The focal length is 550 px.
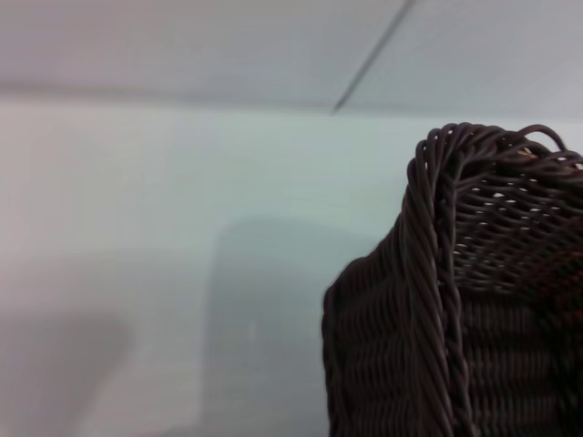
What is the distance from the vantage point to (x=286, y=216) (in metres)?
0.507

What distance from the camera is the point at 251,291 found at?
1.487 ft

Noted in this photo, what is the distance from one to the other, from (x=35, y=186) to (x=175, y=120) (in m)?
0.135

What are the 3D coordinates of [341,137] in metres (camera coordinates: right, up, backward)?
(0.057, 0.086, -0.569)

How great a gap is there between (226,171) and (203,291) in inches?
4.83

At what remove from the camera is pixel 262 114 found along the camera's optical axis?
54.0cm

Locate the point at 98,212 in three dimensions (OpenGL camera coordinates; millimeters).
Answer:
(-150, 7, -449)

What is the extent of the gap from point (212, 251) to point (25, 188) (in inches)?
6.05

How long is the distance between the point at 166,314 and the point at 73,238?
0.094 m

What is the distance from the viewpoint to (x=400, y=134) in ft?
1.961

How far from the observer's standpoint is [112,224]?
44.9 cm

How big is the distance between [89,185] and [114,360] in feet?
0.489

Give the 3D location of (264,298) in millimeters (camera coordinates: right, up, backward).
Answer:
(-17, -63, -453)

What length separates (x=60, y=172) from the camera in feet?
1.492

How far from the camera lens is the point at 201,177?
49.7 cm

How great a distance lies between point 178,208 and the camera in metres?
0.476

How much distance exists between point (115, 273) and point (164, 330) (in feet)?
0.196

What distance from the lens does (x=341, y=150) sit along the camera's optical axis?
56.3cm
